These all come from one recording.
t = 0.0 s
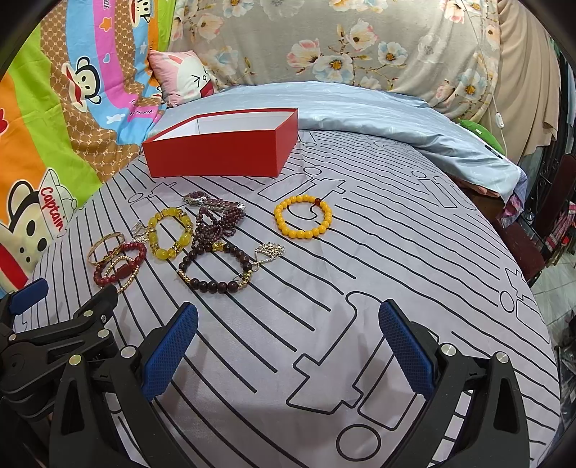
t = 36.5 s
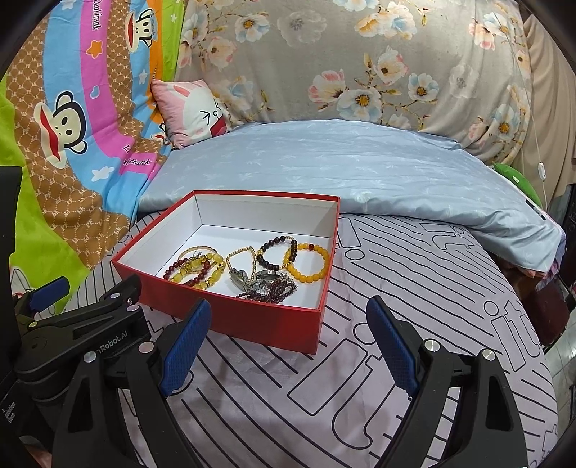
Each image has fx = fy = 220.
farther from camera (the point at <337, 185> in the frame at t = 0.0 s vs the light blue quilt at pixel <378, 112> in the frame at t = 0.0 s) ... the light blue quilt at pixel <378, 112> in the frame at t = 0.0 s
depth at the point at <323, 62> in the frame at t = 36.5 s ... 76.1 cm
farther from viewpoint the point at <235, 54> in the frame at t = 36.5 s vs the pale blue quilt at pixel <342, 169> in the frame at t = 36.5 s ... the point at <235, 54> in the frame at t = 36.5 s
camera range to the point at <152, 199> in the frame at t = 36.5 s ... 39.4 cm
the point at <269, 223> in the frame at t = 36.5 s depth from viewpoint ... 32.8 cm
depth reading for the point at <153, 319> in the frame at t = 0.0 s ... 14.1 cm
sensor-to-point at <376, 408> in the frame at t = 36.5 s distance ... 13.0 cm
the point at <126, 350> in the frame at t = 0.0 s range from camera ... 6.1 cm
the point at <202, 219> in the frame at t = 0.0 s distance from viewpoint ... 22.9 cm
